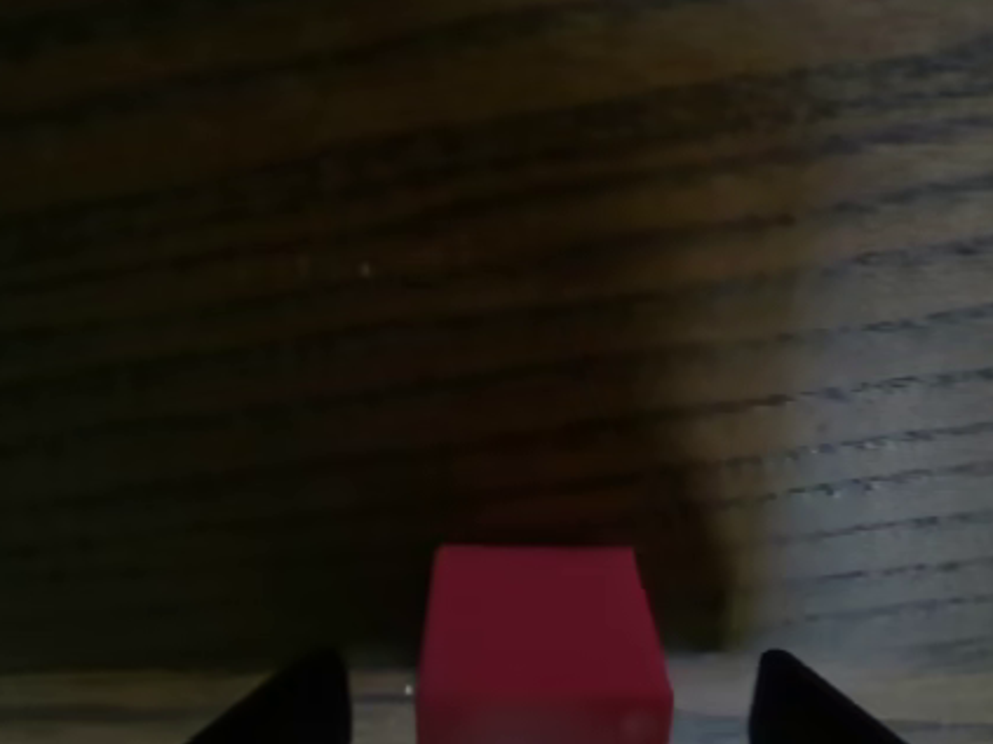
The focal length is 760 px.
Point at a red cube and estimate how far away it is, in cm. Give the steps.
Position in the image: (543, 693)
Endpoints: (419, 690), (670, 690)
Size in pixels = 670 - 419 = 251 px
Physical size ≈ 2.4 cm
Distance from the camera = focal length · physical size / size in pixels = 760 · 2.4 / 251 = 7.3 cm
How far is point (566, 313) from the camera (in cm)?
8.7
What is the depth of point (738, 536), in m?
0.100
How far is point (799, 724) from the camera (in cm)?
7.5
